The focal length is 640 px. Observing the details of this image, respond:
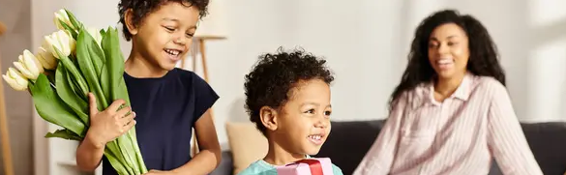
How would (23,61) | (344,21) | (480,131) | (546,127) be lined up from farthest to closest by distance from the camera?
(344,21)
(546,127)
(480,131)
(23,61)

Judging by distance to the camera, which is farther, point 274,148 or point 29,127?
point 29,127

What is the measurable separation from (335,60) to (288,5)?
381 millimetres

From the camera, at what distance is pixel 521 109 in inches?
127

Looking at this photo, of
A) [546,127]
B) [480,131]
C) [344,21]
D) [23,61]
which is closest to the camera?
[23,61]

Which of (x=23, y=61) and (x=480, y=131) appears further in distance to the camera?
(x=480, y=131)

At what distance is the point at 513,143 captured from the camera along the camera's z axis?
7.13 feet

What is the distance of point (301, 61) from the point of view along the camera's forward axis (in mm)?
1259

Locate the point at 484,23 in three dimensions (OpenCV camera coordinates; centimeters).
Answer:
(101, -32, 323)

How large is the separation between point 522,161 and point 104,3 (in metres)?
2.06

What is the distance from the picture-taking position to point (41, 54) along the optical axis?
116cm

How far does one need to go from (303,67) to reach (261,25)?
219 centimetres

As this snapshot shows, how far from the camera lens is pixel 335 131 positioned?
302 cm

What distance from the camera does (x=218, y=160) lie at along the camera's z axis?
4.48 feet

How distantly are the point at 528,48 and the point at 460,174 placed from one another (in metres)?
1.25

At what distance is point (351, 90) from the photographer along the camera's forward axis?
11.3 ft

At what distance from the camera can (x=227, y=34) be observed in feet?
10.8

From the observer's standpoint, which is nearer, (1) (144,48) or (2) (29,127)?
(1) (144,48)

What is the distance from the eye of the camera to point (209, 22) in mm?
2955

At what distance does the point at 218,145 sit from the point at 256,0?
6.88 ft

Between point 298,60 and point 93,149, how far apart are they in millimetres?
422

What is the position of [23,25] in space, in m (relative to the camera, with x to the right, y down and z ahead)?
(-1.21, -0.29, 2.99)

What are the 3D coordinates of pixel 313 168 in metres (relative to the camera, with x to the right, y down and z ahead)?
(0.05, 0.14, 1.11)
